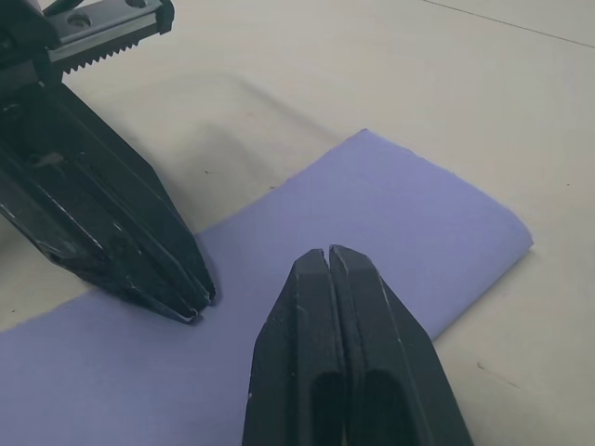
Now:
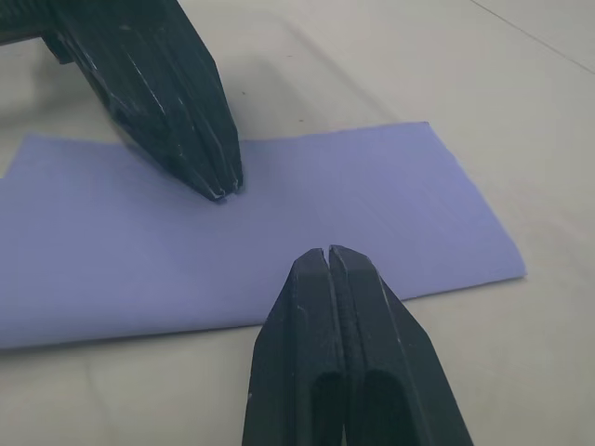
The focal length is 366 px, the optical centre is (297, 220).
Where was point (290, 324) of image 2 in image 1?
on the gripper
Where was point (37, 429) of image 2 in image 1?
out of view
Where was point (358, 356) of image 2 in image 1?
on the gripper
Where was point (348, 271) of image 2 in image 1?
on the gripper
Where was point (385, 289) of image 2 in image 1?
on the gripper
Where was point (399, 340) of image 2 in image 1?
on the gripper
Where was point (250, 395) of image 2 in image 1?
on the gripper
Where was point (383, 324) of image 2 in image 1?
on the gripper
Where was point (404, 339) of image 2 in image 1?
on the gripper
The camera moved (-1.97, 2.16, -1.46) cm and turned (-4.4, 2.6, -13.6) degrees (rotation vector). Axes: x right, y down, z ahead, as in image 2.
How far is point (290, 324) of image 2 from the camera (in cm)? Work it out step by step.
Same point in image 1: it moves with the camera, so can't triangulate
Depth by eye ~ 6.6 cm
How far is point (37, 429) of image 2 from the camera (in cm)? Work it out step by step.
Same point in image 1: out of view, so can't triangulate
Depth by eye ~ 7.7 cm
